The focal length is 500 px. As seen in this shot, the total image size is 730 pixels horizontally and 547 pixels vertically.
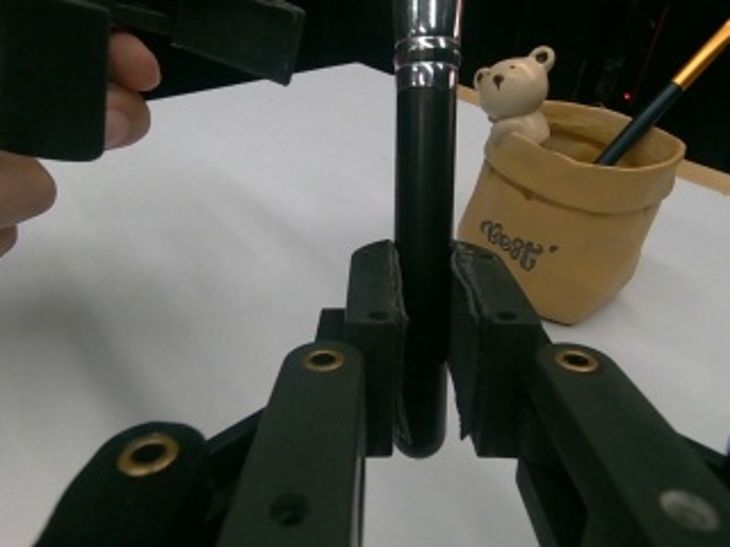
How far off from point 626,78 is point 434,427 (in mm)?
1977

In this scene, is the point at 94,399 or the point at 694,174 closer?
the point at 94,399

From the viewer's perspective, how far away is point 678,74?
20.3 cm

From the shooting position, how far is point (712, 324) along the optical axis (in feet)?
0.74

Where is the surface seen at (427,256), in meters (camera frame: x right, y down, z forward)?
(0.011, -0.003, 0.086)

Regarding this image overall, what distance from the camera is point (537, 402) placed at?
6.8 centimetres

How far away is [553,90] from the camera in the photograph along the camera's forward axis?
138.7cm

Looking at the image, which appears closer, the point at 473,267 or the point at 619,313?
the point at 473,267

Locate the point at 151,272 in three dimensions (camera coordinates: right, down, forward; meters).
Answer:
(-0.104, -0.001, 0.245)

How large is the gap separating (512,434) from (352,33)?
4.760 ft

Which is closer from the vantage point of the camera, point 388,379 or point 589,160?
point 388,379

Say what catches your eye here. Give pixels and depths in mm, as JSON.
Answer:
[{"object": "thin orange-tipped brush", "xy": [676, 87], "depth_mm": 202}, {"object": "large makeup brush", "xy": [425, 206], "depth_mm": 83}]

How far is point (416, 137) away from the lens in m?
0.08

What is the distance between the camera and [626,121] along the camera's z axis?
0.722 feet

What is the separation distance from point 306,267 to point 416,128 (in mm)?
177

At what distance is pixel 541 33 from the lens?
1261 millimetres

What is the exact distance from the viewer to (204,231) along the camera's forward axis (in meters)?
0.28

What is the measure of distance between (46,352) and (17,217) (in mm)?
67
